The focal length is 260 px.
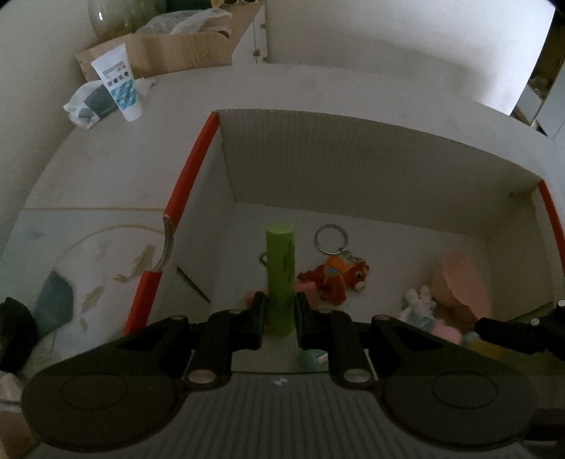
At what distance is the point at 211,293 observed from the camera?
0.20m

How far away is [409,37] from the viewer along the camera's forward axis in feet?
2.42

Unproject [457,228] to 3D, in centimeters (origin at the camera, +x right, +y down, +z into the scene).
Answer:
(17.7, -0.7, 22.3)

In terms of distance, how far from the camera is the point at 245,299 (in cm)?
20.3

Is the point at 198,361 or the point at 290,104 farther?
the point at 290,104

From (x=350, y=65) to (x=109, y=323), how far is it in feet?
3.77

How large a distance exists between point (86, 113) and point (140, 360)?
458 mm

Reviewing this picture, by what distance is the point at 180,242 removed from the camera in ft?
0.44

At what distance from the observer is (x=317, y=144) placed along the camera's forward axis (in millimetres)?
177

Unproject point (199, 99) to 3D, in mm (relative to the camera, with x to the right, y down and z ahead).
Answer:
(-122, -205, 347)

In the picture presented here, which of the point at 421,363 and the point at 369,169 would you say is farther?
the point at 369,169

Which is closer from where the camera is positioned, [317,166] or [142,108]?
[317,166]

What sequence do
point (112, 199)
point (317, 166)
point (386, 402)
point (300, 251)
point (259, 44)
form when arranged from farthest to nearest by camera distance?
1. point (259, 44)
2. point (112, 199)
3. point (300, 251)
4. point (317, 166)
5. point (386, 402)

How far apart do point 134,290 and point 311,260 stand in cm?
16.2

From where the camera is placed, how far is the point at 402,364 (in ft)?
0.19

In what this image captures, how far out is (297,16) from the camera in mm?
741

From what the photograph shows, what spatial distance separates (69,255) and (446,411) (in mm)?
332

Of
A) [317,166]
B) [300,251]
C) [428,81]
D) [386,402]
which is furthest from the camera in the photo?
[428,81]

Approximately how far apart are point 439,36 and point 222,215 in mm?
1153

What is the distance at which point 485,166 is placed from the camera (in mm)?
155

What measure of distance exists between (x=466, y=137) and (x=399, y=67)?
0.82 meters

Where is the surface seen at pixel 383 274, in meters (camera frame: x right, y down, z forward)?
(0.089, 0.033, 0.215)

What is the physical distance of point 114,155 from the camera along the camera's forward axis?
298 mm
